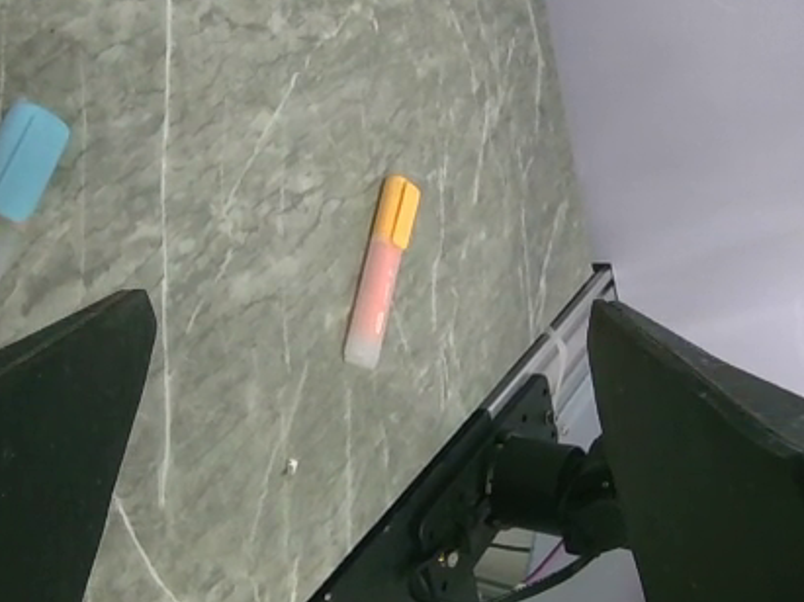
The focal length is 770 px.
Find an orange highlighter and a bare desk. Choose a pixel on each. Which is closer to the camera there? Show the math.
Orange highlighter: pixel (374, 272), depth ≈ 44.9 cm
Bare desk: pixel (265, 139), depth ≈ 39.5 cm
Depths: 39.5 < 44.9
Closer to the camera: bare desk
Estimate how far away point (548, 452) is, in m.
0.528
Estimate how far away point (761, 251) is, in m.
0.690
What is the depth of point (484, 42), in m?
0.585
